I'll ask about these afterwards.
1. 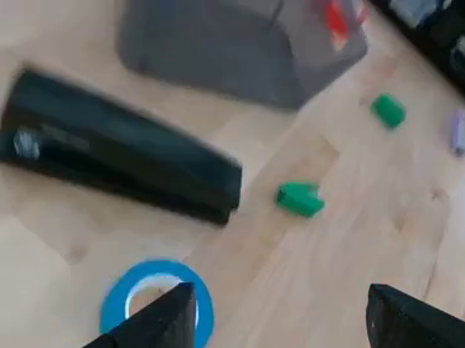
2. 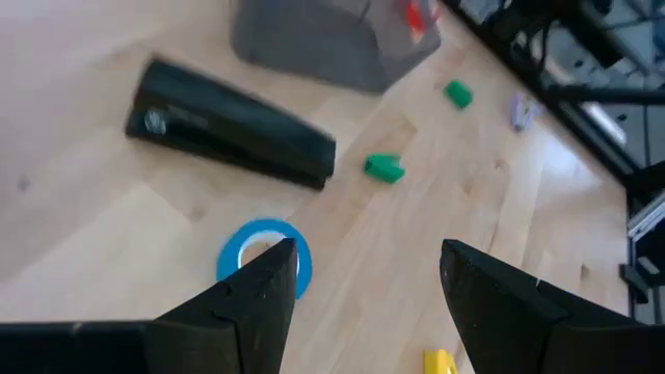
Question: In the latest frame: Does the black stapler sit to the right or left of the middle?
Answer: left

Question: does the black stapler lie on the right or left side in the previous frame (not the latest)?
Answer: left

